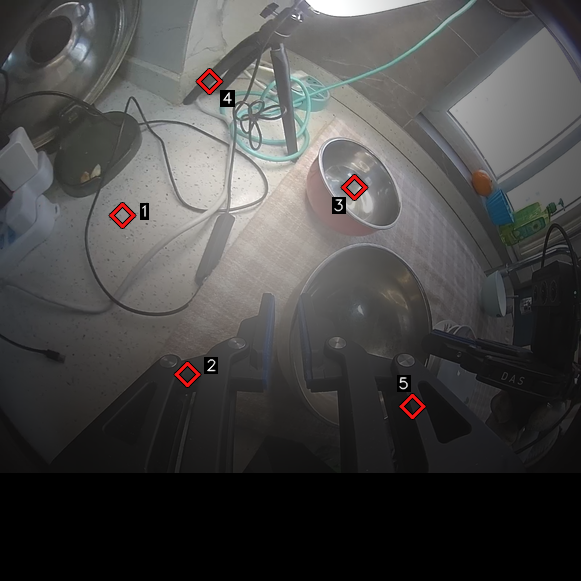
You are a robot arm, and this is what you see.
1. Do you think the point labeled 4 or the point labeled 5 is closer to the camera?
The point labeled 5
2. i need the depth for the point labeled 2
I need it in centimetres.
Roughly 6.5 centimeters
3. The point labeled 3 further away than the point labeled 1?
Yes
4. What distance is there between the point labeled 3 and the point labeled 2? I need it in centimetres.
Roughly 25.3 centimeters
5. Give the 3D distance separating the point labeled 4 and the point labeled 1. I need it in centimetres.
Roughly 20.2 centimeters
